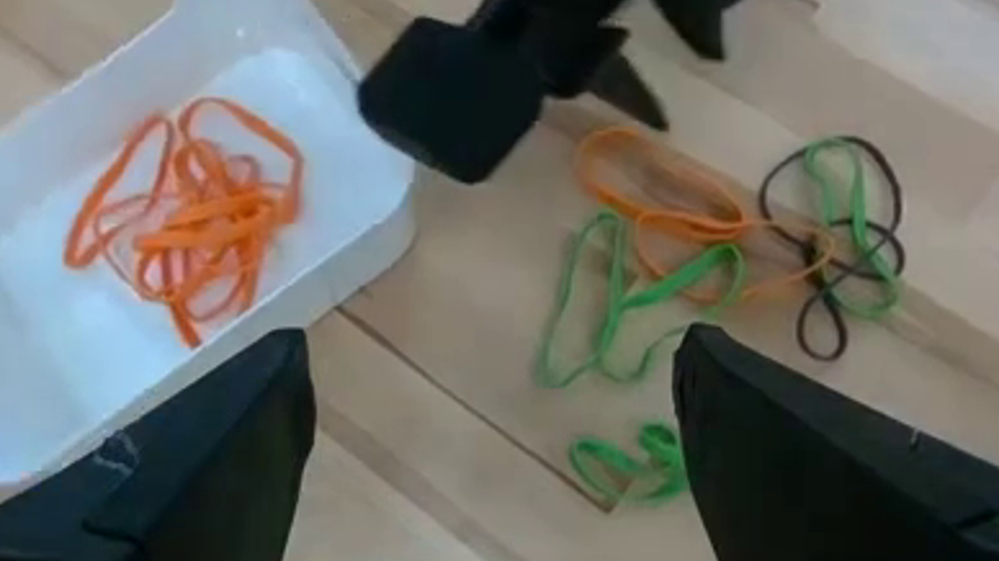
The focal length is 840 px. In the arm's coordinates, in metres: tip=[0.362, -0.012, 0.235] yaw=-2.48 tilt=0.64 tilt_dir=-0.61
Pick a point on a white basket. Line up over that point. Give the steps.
White basket: pixel (75, 358)
Spot straight below the gripper: (585, 420)
Error right in the image ≈ -0.226 m
Error up in the image ≈ 0.027 m
Image right, in the arm's axes = (cos(yaw), sin(yaw)) = (cos(-2.48), sin(-2.48)) = (-0.789, -0.614)
Image up, in the arm's axes = (-sin(yaw), cos(yaw)) = (0.614, -0.789)
Move = error right × image right + error up × image up = -0.226 × (-0.789, -0.614) + 0.027 × (0.614, -0.789) = (0.195, 0.117) m
Goal = tip + move = (0.362, -0.012) + (0.195, 0.117) = (0.557, 0.105) m
Length of the move = √(0.195² + 0.117²) = 0.227 m
Lined up before the move (within 0.02 m)? 0.227 ≥ 0.02, so no
